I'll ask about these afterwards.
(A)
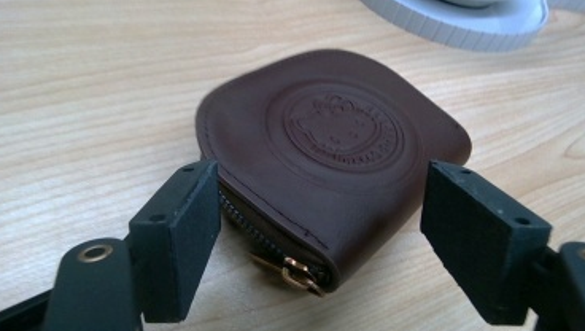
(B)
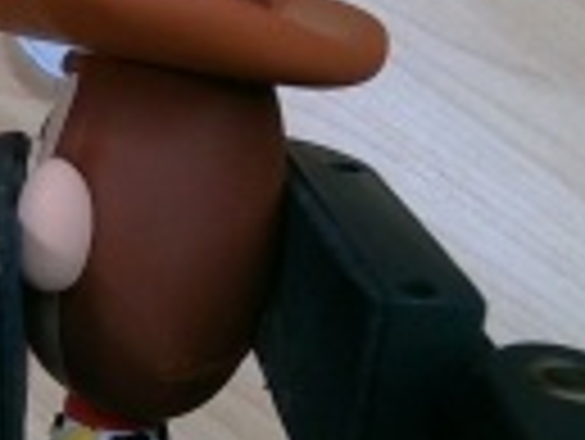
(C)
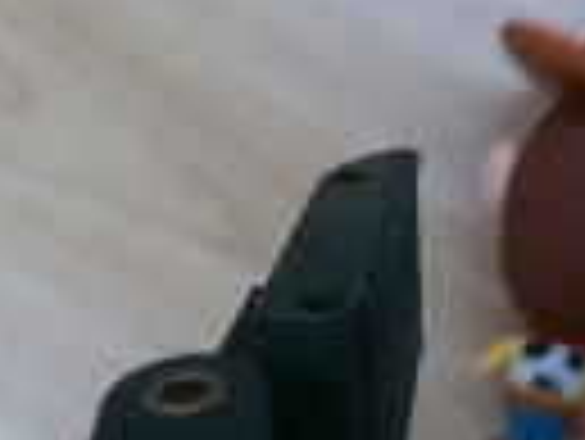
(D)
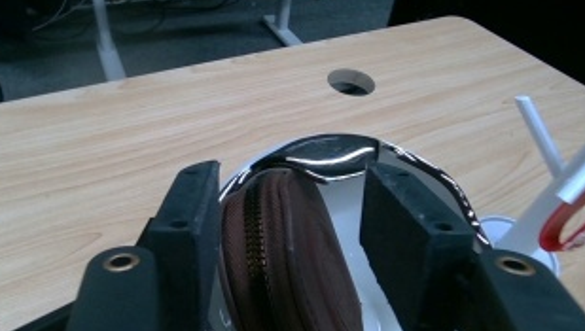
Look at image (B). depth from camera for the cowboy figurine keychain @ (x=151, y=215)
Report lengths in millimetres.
approximately 91 mm
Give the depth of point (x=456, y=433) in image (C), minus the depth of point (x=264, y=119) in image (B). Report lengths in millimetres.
54 mm
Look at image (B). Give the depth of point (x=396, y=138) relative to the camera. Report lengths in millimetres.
approximately 317 mm
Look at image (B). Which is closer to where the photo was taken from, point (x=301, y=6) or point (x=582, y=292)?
point (x=301, y=6)
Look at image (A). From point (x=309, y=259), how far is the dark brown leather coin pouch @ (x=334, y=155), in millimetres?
approximately 41 mm
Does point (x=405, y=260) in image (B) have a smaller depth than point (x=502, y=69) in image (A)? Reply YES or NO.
YES
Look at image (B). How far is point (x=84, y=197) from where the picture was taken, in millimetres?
approximately 89 mm
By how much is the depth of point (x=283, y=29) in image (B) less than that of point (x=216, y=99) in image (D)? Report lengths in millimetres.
298 mm
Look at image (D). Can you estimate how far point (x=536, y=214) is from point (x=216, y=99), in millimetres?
approximately 267 mm
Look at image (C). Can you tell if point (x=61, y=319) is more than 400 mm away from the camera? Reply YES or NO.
NO
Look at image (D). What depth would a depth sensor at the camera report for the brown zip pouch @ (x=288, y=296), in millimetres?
approximately 124 mm
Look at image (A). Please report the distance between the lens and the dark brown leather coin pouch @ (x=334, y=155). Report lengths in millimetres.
approximately 129 mm
